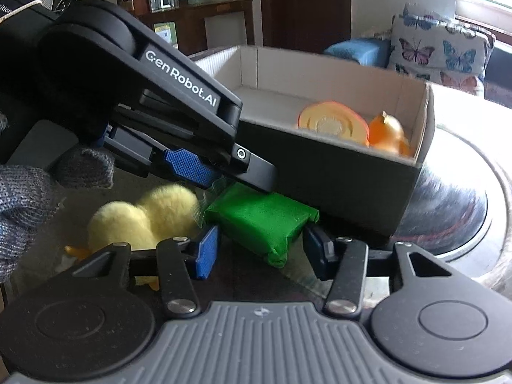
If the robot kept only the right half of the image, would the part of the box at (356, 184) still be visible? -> Yes.
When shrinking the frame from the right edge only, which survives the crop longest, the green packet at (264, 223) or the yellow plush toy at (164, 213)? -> The yellow plush toy.
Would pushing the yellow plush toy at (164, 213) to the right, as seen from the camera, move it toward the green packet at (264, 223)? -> Yes.
